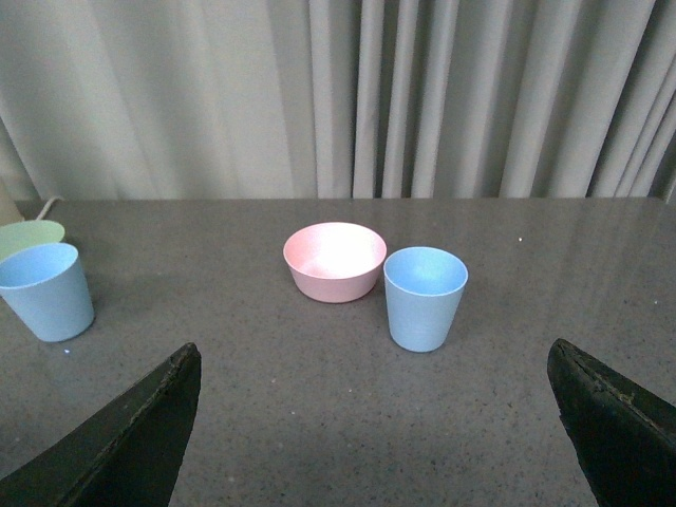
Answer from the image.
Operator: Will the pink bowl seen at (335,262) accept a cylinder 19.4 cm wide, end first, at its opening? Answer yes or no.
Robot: No
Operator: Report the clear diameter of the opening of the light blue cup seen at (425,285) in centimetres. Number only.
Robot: 7.2
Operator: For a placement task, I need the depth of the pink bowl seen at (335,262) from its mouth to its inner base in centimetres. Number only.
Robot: 4.4
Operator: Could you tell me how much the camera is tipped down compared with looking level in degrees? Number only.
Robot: 33
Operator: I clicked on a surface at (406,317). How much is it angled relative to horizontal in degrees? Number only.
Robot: 82
